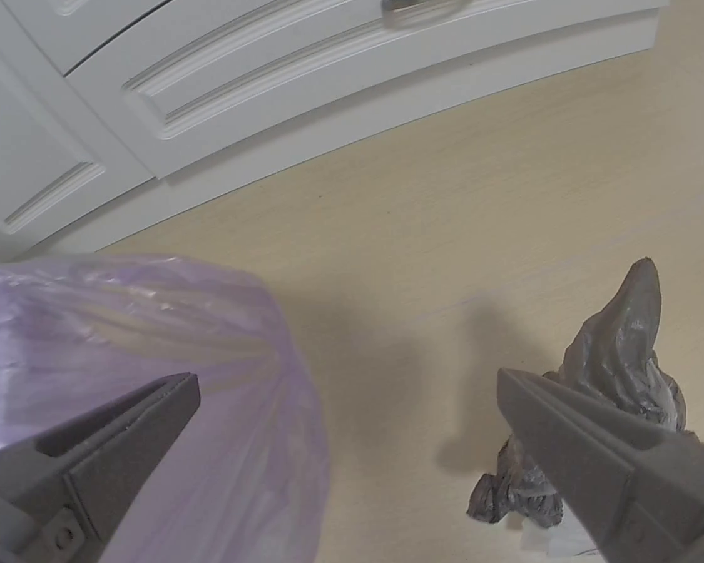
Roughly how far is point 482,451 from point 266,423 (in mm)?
182

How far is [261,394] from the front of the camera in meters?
0.299

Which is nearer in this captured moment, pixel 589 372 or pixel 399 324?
pixel 589 372

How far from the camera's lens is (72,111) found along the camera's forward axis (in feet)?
0.894

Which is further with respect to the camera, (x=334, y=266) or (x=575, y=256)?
(x=334, y=266)

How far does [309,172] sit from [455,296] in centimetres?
25.0

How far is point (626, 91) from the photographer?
0.308m

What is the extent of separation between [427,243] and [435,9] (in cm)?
25.8

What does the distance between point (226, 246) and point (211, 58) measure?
0.747ft

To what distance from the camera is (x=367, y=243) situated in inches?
13.28

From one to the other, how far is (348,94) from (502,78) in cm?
21.5

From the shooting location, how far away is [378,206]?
0.354 m

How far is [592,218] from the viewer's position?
10.59 inches

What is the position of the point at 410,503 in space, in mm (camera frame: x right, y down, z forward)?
(44, 172, 229)

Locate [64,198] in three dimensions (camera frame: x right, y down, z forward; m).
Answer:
(-0.447, -0.107, 0.382)

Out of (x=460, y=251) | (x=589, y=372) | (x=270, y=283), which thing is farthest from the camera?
(x=270, y=283)

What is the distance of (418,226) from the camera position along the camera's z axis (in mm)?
326

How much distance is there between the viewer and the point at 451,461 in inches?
9.22

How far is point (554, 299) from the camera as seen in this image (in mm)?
256

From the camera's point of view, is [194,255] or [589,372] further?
[194,255]

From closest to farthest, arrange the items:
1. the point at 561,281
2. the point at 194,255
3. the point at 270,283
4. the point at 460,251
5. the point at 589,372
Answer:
the point at 589,372
the point at 561,281
the point at 460,251
the point at 270,283
the point at 194,255

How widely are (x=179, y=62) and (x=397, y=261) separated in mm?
315

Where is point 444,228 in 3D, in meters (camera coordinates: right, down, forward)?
(0.094, -0.052, 0.317)
